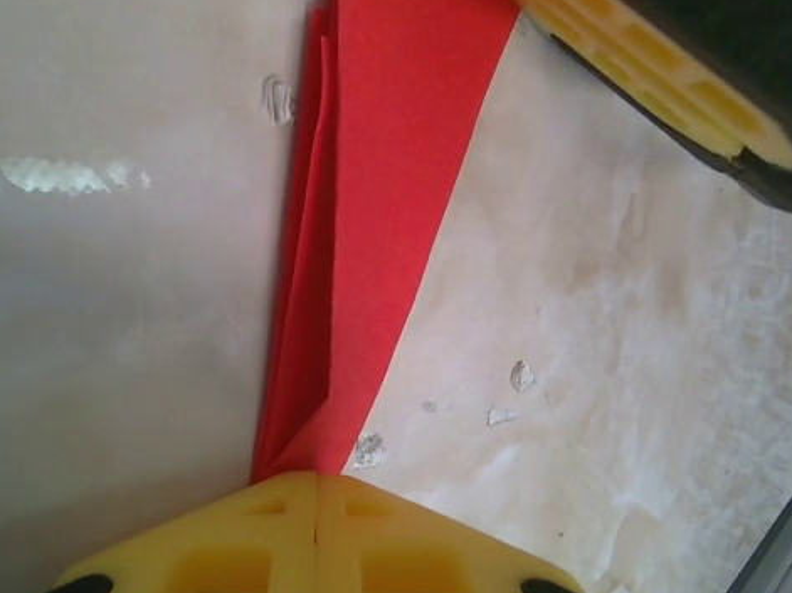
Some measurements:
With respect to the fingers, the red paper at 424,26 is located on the right.
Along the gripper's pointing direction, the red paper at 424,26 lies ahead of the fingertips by 0.032 m.
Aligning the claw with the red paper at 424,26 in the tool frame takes 0.015 m to the right and 0.061 m up.
